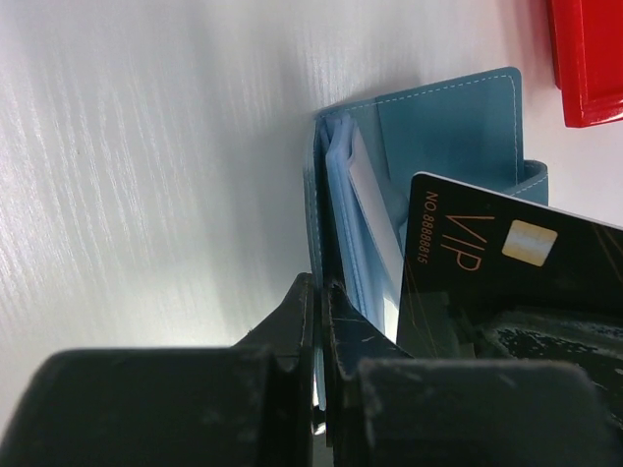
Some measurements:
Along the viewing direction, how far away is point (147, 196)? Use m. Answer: The camera is 0.152 meters from point (147, 196).
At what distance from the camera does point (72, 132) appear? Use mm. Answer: Approximately 135 millimeters.
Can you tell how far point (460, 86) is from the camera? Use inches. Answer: Somewhere near 6.3 inches.
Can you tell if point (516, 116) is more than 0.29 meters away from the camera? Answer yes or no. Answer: no
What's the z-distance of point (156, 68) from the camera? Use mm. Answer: I'd say 140 millimeters.
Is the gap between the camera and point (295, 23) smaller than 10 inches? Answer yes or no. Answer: yes
